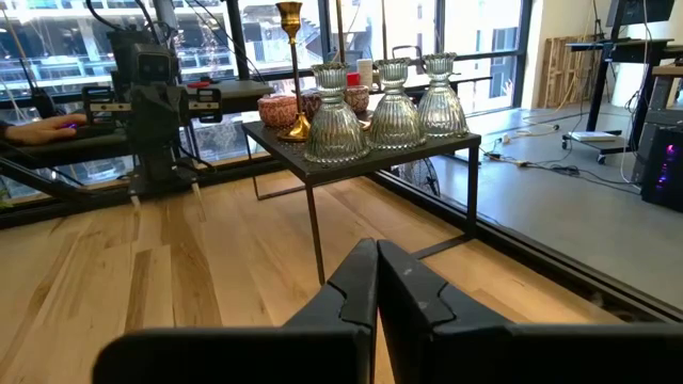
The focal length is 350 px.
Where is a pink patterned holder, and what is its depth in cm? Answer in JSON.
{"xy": [275, 106], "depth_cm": 53.2}
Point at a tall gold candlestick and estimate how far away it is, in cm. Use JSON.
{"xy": [297, 137], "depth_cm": 44.8}
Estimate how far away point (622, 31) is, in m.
2.69
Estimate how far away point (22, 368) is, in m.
0.30
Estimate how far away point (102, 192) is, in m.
0.65
